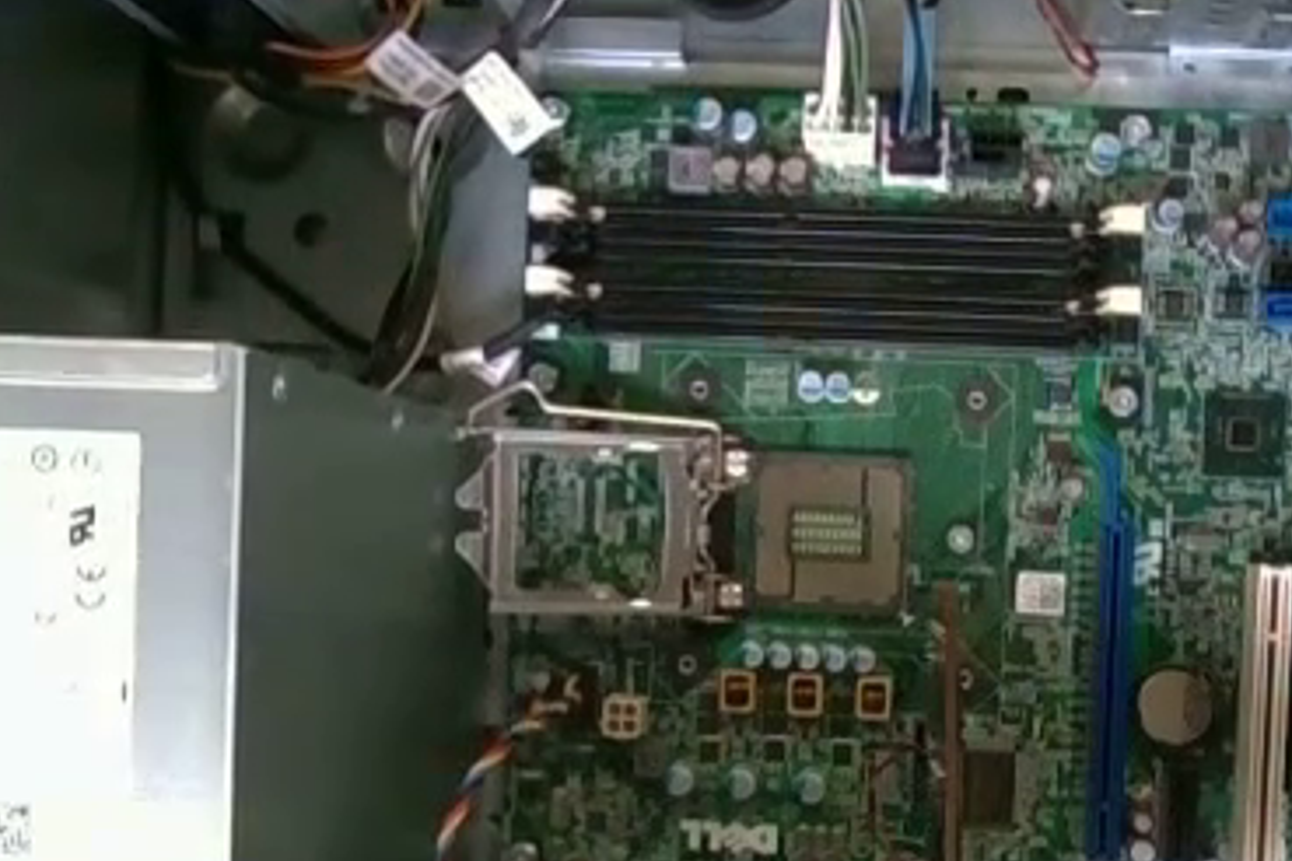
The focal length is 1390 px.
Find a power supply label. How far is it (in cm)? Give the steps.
Position in the image: (12, 631)
Opposite edges: (11, 853), (20, 433)
Apparent size = sqrt((20 - 11)^2 + (853 - 433)^2) = 420 px
Physical size ≈ 7.3 cm
Depth = focal length * physical size / apparent size = 1390 * 7.3 / 420 = 24.2 cm
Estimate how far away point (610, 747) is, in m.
0.376
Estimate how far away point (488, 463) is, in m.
0.349
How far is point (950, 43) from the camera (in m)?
0.376
